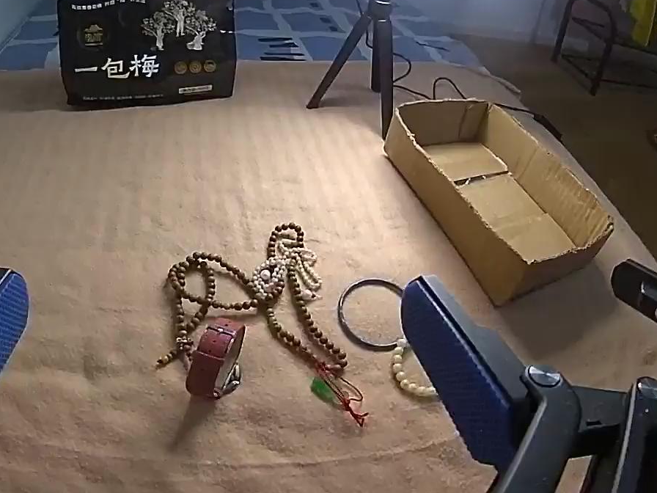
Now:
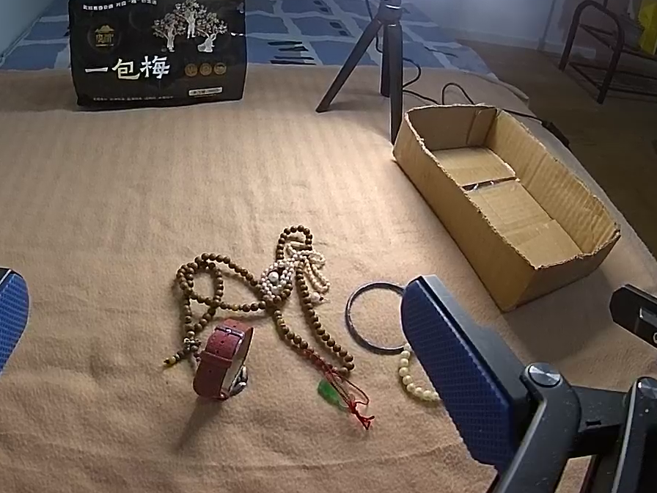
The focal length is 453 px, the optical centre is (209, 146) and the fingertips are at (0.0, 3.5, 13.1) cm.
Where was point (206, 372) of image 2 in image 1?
[199, 371]
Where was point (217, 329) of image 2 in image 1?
[209, 328]
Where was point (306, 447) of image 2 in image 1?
[300, 443]
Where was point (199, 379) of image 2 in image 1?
[192, 378]
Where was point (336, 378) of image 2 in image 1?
[329, 376]
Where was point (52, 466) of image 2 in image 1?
[47, 466]
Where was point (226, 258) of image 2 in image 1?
[217, 256]
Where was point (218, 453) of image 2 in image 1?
[212, 450]
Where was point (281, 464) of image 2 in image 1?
[276, 462]
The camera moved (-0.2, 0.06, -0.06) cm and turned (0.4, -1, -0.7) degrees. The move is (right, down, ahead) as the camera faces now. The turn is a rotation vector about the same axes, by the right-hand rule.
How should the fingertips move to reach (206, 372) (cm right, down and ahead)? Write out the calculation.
In image 1: (199, 371)
Lens distortion: too large to triangulate
Estimated depth ≈ 26.2 cm
Right of the camera ≈ -0.2 cm
Down from the camera ≈ 14.4 cm
Offset = (right, down, depth) - fingertips = (-0.2, 14.4, 26.2) - (0.0, 3.5, 13.1) = (-0.2, 10.9, 13.1) cm
If I closed now, would that point be between the fingertips? no
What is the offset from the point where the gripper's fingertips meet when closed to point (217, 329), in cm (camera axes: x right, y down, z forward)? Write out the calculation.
In image 1: (209, 328)
Lens distortion: small
With the camera's turn undone = (209, 328) rotated by (-0.4, 1, 0.7) degrees = (215, 332)
Disparity in y = 332 - 329 = 3 px, too small to triangulate
Estimated depth ≈ 28.0 cm
Right of the camera ≈ 0.5 cm
Down from the camera ≈ 12.1 cm
Offset = (right, down, depth) - fingertips = (0.5, 12.1, 28.0) - (0.0, 3.5, 13.1) = (0.5, 8.6, 14.9) cm
If I closed now, would that point be between the fingertips? no
